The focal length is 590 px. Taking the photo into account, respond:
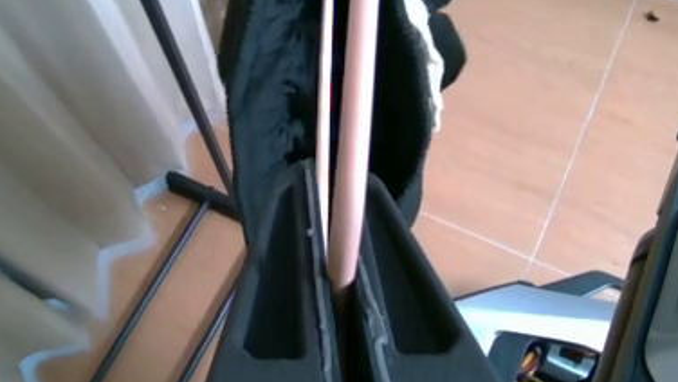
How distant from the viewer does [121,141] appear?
3.856ft

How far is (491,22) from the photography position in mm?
1576

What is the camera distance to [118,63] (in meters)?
0.99

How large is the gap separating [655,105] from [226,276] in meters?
1.07

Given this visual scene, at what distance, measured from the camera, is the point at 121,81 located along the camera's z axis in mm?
1036

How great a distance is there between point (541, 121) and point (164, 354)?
1.01m

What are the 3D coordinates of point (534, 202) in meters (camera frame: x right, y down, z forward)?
(0.428, 0.027, 1.341)

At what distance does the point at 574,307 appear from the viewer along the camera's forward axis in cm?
96.3

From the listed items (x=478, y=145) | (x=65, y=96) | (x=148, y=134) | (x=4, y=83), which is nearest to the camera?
(x=4, y=83)

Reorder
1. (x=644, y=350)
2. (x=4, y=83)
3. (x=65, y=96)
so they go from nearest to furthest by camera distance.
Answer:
(x=644, y=350) → (x=4, y=83) → (x=65, y=96)

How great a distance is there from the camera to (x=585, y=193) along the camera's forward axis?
1.35 m

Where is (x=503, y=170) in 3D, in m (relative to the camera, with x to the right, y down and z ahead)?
(0.371, -0.047, 1.378)

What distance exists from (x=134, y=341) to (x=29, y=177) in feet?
1.42

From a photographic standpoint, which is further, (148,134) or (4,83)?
(148,134)

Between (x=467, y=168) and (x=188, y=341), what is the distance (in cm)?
73.3

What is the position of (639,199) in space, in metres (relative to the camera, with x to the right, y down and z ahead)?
(0.650, 0.019, 1.341)

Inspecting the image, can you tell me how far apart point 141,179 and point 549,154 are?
0.94 metres

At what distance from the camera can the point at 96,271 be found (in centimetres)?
123.1

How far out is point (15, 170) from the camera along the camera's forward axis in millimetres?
931

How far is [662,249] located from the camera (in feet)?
1.12

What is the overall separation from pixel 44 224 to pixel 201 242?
0.36 meters

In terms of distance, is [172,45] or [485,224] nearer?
[172,45]

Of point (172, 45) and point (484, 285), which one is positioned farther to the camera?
point (484, 285)
